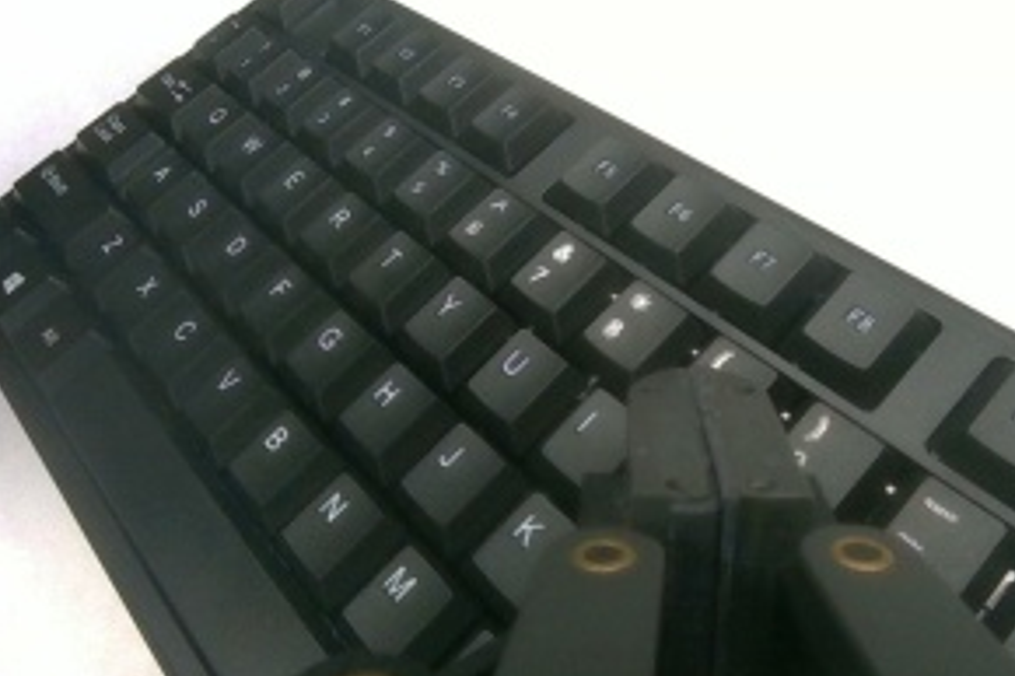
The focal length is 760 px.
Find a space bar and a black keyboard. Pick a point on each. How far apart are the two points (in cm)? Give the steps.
Space bar: at (243, 628), depth: about 11.8 cm
Black keyboard: at (327, 292), depth: about 15.4 cm
Offset in the image plane: about 5.7 cm
Depth offset = 15.4 - 11.8 = 3.6 cm
Distance = sqrt(offset in the image plane^2 + depth offset^2) = sqrt(5.7^2 + 3.6^2) = 6.7 cm
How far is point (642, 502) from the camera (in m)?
0.073
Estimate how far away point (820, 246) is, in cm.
12.9
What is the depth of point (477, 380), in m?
0.129
